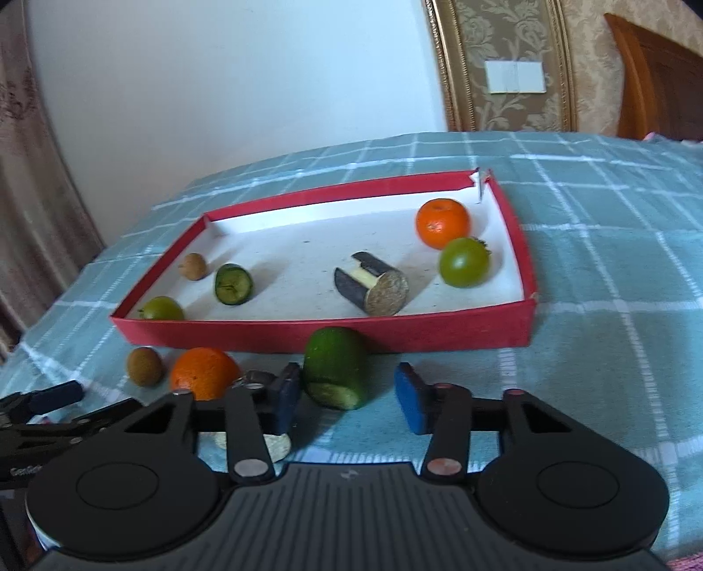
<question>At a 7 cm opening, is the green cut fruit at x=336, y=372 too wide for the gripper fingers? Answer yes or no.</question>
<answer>no</answer>
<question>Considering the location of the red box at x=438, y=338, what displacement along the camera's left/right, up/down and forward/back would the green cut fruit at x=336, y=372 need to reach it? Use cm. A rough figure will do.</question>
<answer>right: 5 cm, up: 1 cm, forward: 2 cm</answer>
